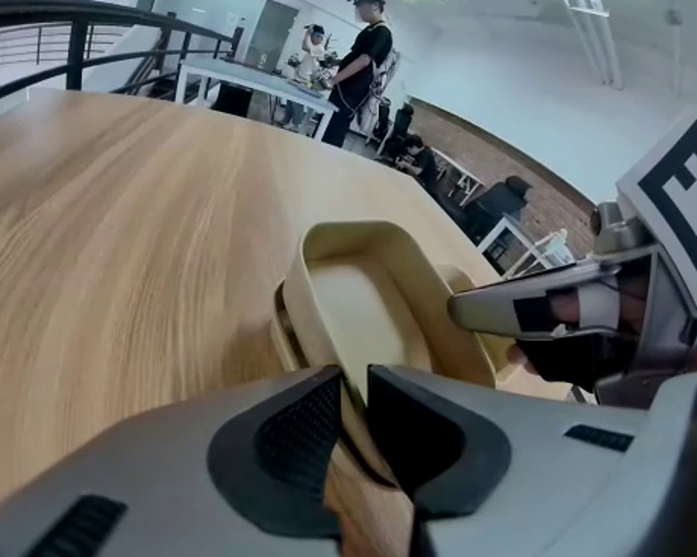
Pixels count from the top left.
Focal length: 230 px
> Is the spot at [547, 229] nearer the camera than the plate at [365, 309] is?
No.
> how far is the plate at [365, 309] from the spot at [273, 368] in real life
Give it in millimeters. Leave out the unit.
82
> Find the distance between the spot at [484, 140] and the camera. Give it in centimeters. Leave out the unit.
265.9
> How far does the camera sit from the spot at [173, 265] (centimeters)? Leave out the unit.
17.3
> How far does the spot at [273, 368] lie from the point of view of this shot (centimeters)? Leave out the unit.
16.2
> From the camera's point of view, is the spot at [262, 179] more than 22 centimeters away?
Yes.
